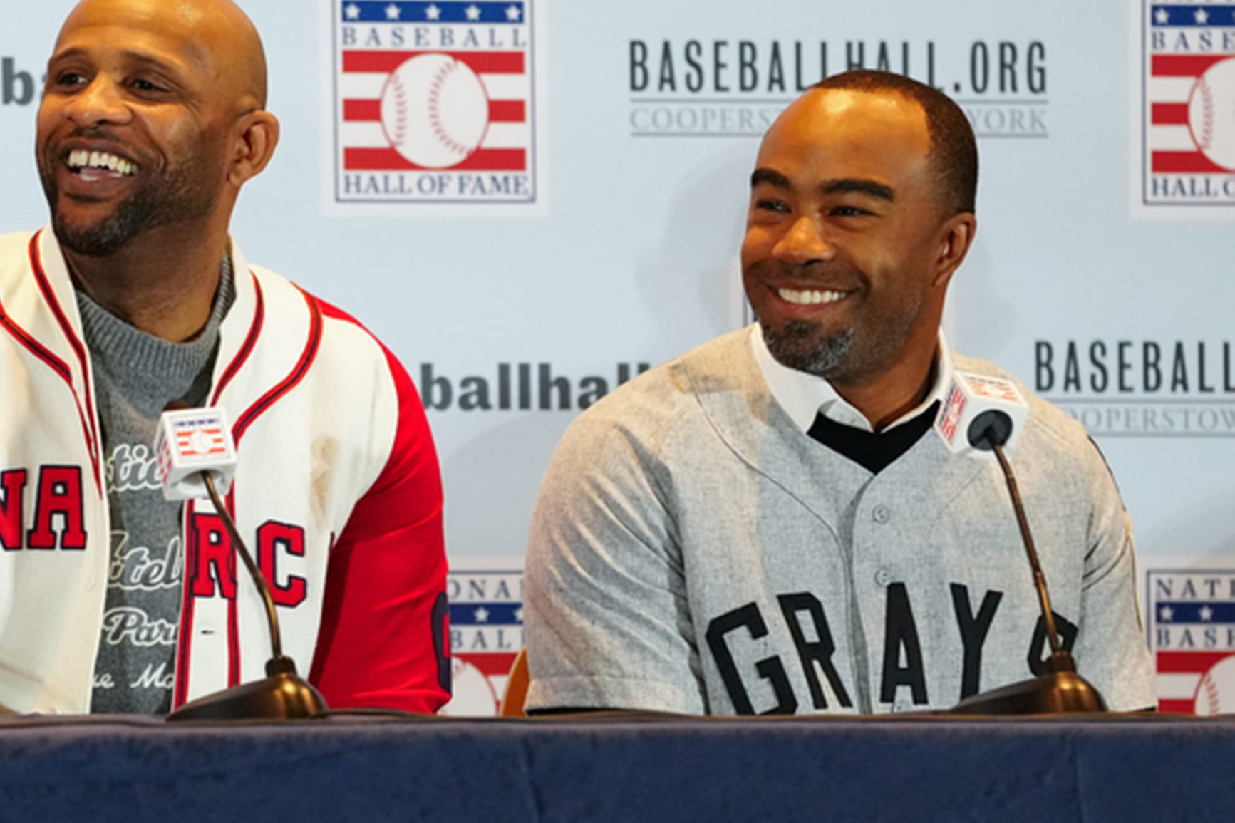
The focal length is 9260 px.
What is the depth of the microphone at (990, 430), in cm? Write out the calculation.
Edges: (1010, 379), (1025, 715)
Physical size parallel to the image plane ≈ 25.6 cm
Apparent size = √((1025 - 1010)² + (715 - 379)²) = 336 px
Depth = focal length × physical size / apparent size = 9260 × 25.6 / 336 = 705.5 cm
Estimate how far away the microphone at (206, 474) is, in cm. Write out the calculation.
Edges: (216, 406), (232, 720)
Physical size parallel to the image plane ≈ 23.5 cm
Apparent size = √((232 - 216)² + (720 - 406)²) = 314 px
Depth = focal length × physical size / apparent size = 9260 × 23.5 / 314 = 693.0 cm
